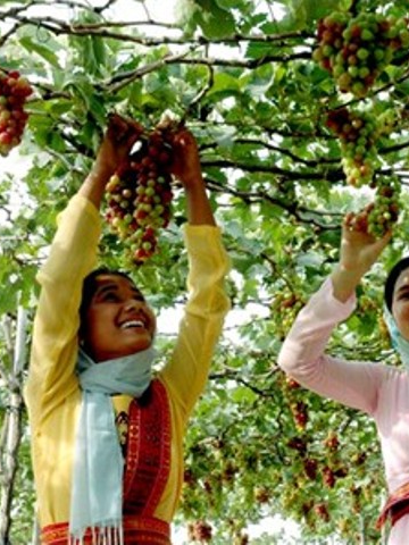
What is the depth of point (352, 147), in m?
2.88
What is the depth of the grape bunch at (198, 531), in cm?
1182.8
